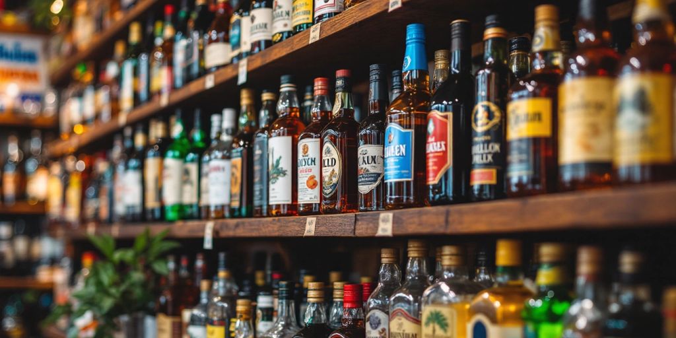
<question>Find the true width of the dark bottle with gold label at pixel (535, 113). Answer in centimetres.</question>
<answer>7.4</answer>
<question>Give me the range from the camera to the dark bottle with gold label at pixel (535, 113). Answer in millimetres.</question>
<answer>1693</answer>
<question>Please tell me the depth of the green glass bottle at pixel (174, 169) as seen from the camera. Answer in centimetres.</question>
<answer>287.4</answer>
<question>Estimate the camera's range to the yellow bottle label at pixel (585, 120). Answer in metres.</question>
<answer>1.597</answer>
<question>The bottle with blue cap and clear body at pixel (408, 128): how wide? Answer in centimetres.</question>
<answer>6.9</answer>
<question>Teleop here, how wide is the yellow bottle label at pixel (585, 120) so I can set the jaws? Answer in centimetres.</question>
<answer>7.7</answer>
